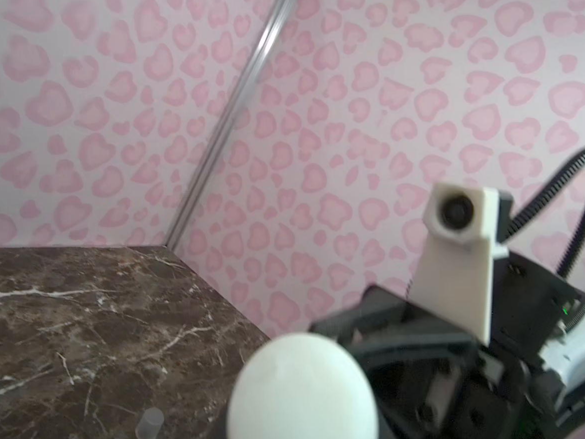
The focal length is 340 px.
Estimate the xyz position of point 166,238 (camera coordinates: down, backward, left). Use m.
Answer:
(0.048, -0.959, 0.356)

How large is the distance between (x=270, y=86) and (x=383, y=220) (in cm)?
45.8

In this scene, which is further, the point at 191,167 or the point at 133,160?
the point at 191,167

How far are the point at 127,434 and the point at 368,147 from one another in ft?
2.190

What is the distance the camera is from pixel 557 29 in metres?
0.658

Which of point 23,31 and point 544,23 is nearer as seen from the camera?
point 23,31

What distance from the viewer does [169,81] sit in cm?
73.9

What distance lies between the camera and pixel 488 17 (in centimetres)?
70.9

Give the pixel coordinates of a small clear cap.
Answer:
(150,424)

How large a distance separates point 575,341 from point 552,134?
511mm

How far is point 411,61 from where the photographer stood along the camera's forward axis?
0.766 m

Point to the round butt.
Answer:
[298,416]

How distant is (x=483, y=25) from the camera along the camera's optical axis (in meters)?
0.712

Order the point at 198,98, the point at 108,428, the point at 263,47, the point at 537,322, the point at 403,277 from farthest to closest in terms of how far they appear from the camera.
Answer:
the point at 263,47 > the point at 198,98 > the point at 403,277 > the point at 108,428 > the point at 537,322

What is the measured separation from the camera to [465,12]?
727 mm

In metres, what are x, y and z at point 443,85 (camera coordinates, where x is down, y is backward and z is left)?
(-0.282, -0.736, -0.341)

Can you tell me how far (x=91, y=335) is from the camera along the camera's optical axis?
1.703ft

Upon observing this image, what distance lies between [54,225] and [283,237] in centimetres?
48.9

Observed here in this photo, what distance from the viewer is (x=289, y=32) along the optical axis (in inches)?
35.13
